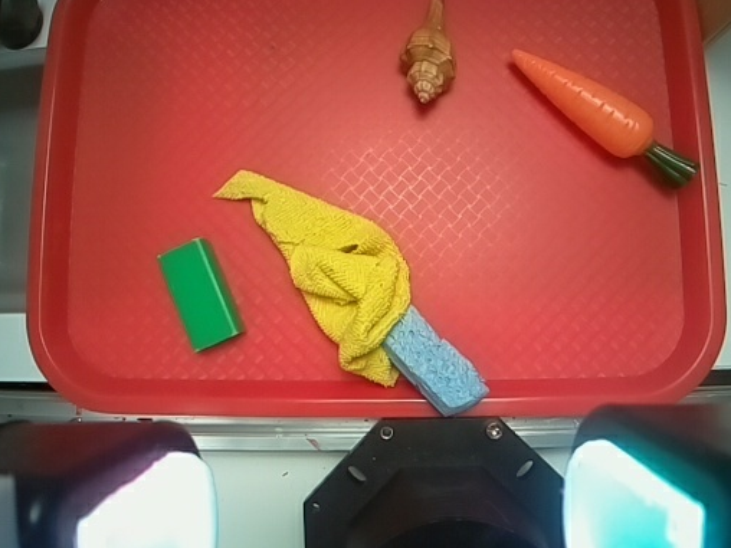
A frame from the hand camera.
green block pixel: (x=199, y=297)
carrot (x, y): (x=589, y=108)
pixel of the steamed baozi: not in frame
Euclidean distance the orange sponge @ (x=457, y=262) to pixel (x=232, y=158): not in the image
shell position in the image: (x=428, y=62)
